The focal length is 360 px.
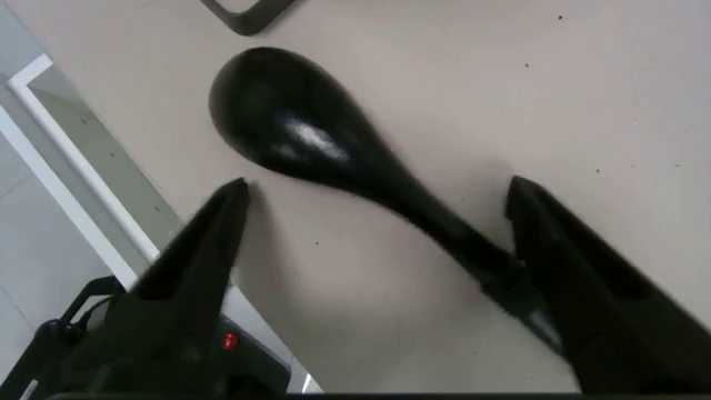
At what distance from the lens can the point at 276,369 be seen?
25.65 inches

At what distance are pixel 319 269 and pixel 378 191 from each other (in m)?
0.04

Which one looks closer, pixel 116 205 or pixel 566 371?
pixel 566 371

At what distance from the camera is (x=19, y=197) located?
940mm

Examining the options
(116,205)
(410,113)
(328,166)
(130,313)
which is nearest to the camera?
(130,313)

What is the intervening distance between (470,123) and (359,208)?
1.92 inches

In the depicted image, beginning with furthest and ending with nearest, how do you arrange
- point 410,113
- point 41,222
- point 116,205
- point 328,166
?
point 41,222 > point 116,205 > point 410,113 > point 328,166

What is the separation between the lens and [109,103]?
0.413ft

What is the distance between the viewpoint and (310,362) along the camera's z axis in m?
0.12

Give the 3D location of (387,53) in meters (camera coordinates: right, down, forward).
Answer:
(0.013, -0.052, 0.127)

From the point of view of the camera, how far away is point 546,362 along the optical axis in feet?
0.38

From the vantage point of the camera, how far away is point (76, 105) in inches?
19.67

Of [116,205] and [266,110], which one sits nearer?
[266,110]

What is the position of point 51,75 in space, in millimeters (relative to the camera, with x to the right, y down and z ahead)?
(-366, -154, 435)

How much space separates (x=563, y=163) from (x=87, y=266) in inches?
43.51

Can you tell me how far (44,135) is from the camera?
41.0cm

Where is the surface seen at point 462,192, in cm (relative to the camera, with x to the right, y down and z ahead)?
(3.8, -0.3, 12.2)

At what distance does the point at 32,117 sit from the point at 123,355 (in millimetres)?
497

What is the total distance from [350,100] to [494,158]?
0.176ft

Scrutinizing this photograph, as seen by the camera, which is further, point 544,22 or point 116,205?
point 116,205

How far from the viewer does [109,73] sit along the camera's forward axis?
0.417 feet

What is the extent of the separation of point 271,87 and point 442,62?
0.205ft

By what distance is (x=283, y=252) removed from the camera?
12.0 cm
